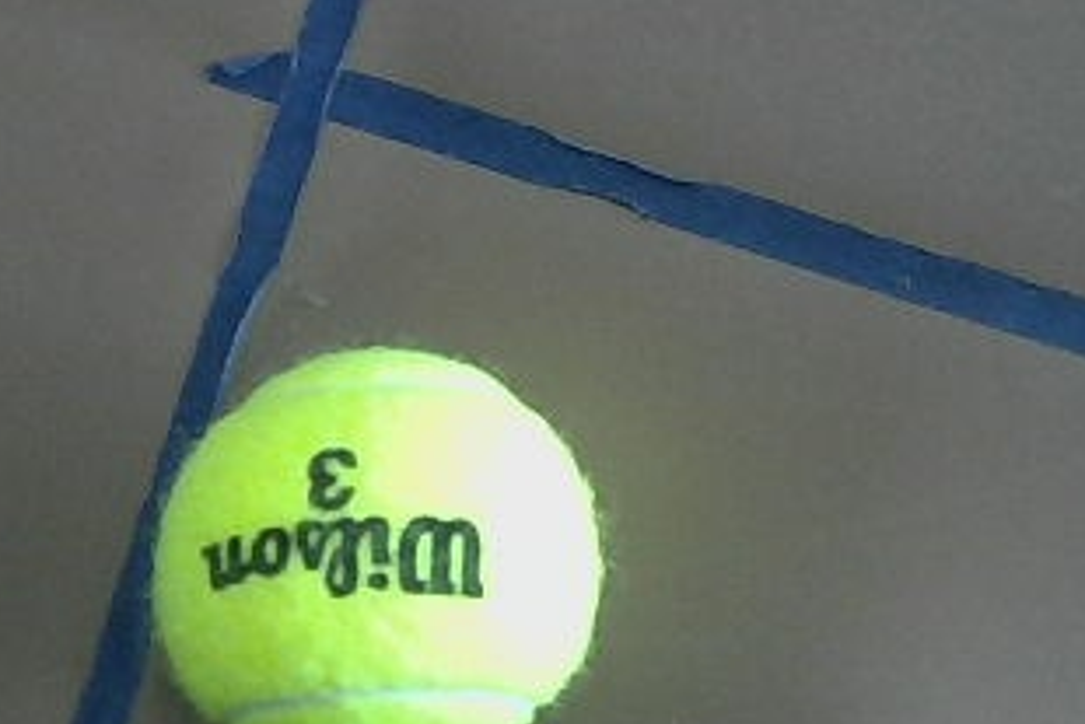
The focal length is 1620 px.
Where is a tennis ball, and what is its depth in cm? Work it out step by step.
Pixel: (372, 568)
Edge pixels: (223, 417), (530, 723)
Apparent size = √((530 - 223)² + (723 - 417)²) = 433 px
Actual size ≈ 6.6 cm
Distance = focal length · actual size / apparent size = 1620 · 6.6 / 433 = 24.7 cm
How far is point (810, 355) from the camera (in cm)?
29.2
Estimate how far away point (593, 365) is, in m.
0.29
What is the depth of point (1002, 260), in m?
0.29
